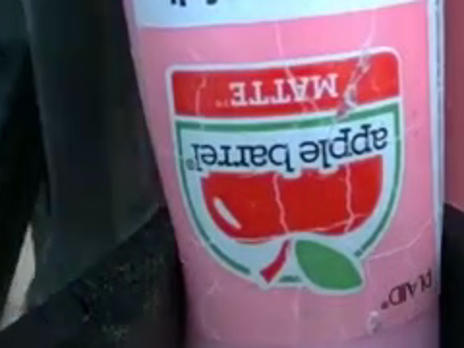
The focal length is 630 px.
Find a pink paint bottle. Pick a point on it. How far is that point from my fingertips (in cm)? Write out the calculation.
Where the fingertips would meet: at (299, 231), depth ≈ 11.0 cm
Pink paint bottle: at (283, 58), depth ≈ 7.1 cm
Ahead = object depth - fingertip depth = 7.1 - 11.0 = -3.9 cm
Right of the fingertips ≈ -0.5 cm
Down from the fingertips ≈ -2.6 cm
Straight-line distance = √(ahead² + right² + down²) = √((-3.9)² + (-0.5)² + (-2.6)²) = 4.7 cm
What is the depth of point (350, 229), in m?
0.076
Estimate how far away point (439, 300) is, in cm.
8.8
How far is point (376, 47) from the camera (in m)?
0.071
